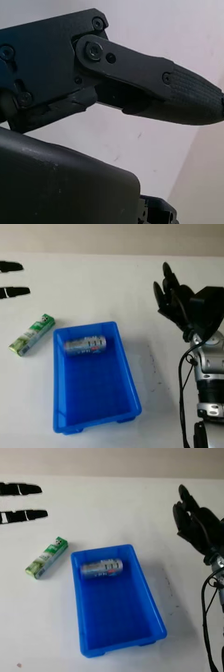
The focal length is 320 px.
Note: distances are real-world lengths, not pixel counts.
Could you work out the distance between pixel 61,207 and pixel 104,99?
about 40 mm
Could you work out the distance between pixel 39,79 and pixel 81,86?
about 12 mm
Could you work out the distance between pixel 130,79 and pixel 44,180?
about 39 mm
How far does pixel 61,207 lie from the point of view of this shot?
about 70 mm
For this image, determine the depth of pixel 78,186.
about 73 mm
What's the z-distance of pixel 104,99 from the camera?
about 101 mm
Tell me the distance from the camera to pixel 39,79.
about 81 mm
